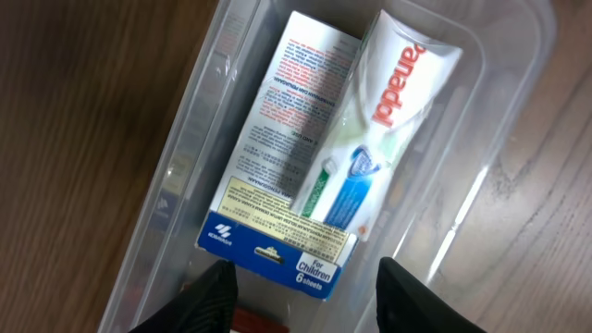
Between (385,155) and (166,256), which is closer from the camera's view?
(385,155)

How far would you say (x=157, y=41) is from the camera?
0.729ft

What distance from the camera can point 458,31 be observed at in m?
0.21

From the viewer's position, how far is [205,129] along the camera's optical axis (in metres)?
0.23

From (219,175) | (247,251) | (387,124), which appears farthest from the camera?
(219,175)

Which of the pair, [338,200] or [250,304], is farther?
[250,304]

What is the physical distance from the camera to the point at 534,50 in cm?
21.4

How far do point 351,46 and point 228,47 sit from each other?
9.2 cm

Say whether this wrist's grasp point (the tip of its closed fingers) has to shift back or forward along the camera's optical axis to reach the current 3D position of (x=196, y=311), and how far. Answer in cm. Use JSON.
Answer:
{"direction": "back", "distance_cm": 2.9}

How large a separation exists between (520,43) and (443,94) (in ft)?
0.21

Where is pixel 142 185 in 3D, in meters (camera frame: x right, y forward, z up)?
(-0.123, 0.236, -0.014)

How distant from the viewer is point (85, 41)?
8.82 inches

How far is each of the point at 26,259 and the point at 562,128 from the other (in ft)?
1.43

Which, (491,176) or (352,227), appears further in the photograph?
(491,176)

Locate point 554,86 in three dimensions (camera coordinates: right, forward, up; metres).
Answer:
(0.187, 0.217, 0.059)

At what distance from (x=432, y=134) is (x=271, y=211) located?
0.13 metres

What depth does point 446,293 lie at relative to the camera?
23.9 centimetres

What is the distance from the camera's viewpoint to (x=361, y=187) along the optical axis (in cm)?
17.0

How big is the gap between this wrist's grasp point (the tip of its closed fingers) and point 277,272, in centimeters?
12.1

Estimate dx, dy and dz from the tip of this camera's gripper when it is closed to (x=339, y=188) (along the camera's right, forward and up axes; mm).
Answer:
(24, 75, 22)

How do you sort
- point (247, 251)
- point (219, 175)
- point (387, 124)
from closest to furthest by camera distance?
point (387, 124), point (247, 251), point (219, 175)

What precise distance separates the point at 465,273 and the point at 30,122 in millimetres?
364

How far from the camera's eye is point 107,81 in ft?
0.75

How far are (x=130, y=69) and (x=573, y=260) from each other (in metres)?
0.37

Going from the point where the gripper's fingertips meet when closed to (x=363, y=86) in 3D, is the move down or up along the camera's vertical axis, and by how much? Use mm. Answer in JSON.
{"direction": "up", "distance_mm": 77}

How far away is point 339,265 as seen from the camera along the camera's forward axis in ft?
0.69

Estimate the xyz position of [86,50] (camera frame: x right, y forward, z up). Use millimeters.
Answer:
(-161, 225, 89)
